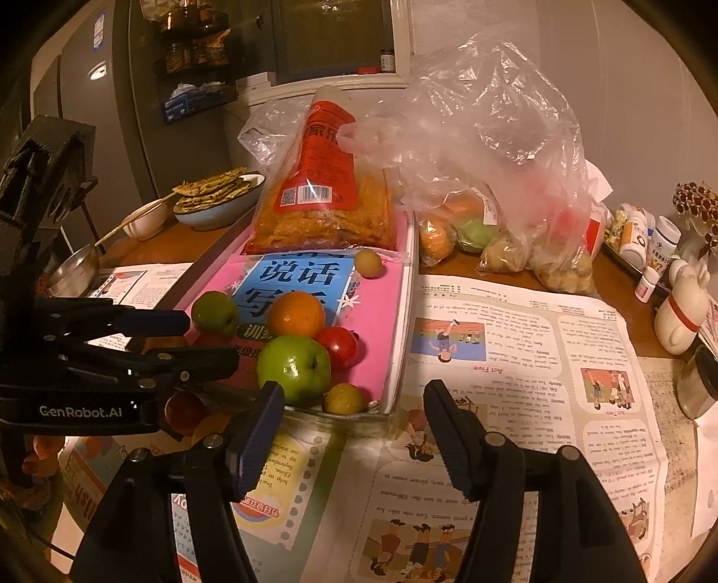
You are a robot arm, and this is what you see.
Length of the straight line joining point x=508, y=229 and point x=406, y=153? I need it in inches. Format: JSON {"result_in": 5.3}
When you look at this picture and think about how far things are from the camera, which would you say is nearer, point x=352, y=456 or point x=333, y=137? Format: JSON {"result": "point x=352, y=456"}
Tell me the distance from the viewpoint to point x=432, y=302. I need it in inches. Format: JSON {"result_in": 9.7}
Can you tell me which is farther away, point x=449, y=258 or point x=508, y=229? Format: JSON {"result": "point x=449, y=258"}
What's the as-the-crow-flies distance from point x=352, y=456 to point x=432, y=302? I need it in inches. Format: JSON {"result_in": 6.0}
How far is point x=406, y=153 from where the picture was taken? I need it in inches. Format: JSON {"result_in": 9.5}
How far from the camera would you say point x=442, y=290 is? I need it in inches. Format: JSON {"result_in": 10.0}
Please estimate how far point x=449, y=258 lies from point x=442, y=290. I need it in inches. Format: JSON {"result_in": 2.4}
